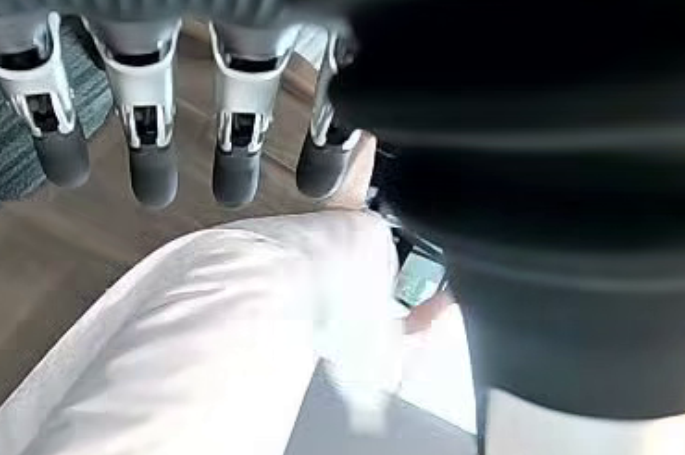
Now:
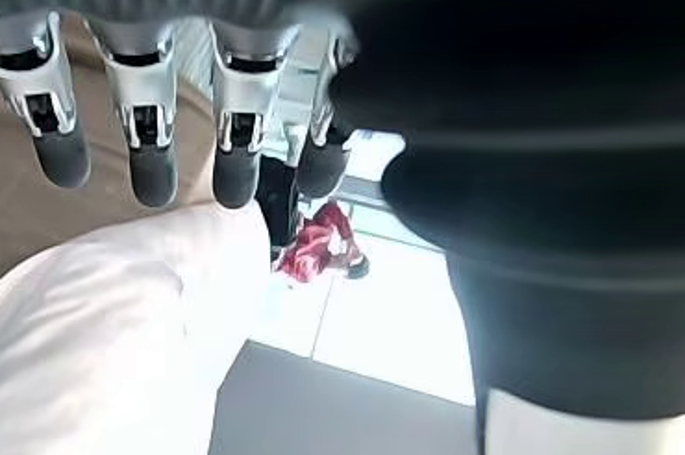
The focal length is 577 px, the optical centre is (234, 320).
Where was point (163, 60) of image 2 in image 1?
on the gripper
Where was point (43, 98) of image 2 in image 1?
on the gripper
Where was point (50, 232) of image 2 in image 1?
[192, 220]
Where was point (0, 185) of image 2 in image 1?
hidden
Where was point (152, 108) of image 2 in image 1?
on the gripper
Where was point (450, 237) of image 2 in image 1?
on the gripper
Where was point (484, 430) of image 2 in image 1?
on the gripper
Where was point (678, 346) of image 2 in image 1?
on the gripper
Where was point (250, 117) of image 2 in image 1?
on the gripper
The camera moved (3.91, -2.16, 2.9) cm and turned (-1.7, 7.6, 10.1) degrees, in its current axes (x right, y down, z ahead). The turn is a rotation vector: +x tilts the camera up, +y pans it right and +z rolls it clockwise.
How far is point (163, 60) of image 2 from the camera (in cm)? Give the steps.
Same point in image 1: it moves with the camera, so can't triangulate
Depth by eye: about 11.2 cm
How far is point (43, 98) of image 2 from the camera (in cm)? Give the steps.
Same point in image 1: it moves with the camera, so can't triangulate
Depth by eye: about 13.3 cm
